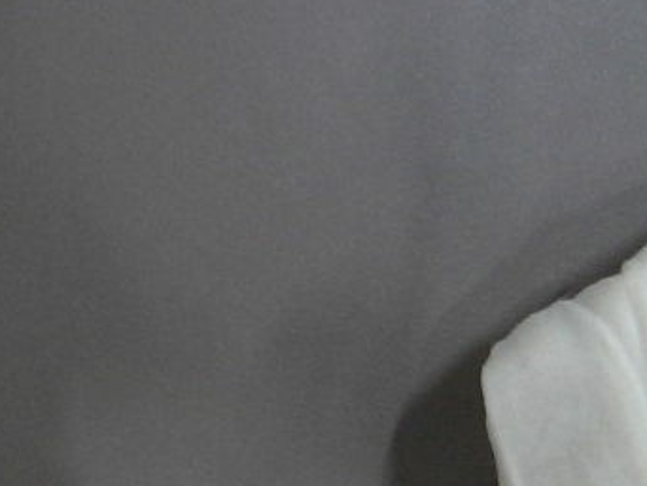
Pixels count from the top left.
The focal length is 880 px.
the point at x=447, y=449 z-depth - 0.169 meters
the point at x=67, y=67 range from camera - 0.151 meters
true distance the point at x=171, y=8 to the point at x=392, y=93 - 0.045 meters
